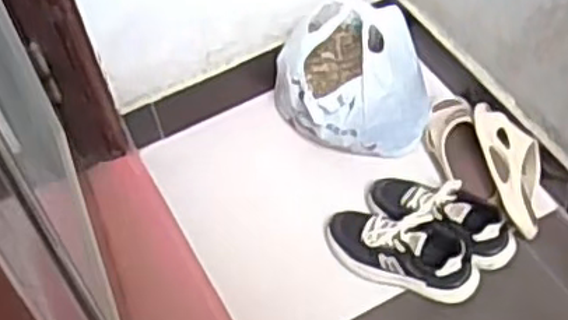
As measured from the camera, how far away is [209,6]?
5.509ft

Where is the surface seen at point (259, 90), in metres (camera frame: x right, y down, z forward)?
(-0.055, -0.156, 1.874)

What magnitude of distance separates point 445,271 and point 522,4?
48.5 cm

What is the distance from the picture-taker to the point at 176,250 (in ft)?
5.47

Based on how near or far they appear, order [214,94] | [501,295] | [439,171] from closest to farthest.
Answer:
[501,295] → [439,171] → [214,94]

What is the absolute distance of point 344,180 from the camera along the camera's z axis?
178.9 cm

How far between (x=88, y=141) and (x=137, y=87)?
15.1 cm

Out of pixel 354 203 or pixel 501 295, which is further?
pixel 354 203

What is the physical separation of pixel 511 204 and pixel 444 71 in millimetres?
386

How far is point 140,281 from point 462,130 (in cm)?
69.9

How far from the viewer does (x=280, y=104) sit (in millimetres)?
1808

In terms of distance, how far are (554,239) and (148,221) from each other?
802 mm

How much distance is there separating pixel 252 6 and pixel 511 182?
0.63 metres

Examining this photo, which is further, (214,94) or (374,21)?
(214,94)

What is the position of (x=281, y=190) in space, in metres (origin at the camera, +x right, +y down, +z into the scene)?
(-0.005, 0.066, 1.817)

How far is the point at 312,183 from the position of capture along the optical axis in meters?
1.80

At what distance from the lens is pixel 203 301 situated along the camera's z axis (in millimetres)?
1581

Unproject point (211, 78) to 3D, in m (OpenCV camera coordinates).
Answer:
(-0.158, -0.178, 1.844)

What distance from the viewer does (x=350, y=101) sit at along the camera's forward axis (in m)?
1.62

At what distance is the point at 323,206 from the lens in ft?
5.90

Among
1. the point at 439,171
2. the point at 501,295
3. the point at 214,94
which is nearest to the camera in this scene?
the point at 501,295

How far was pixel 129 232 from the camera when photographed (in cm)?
169.1
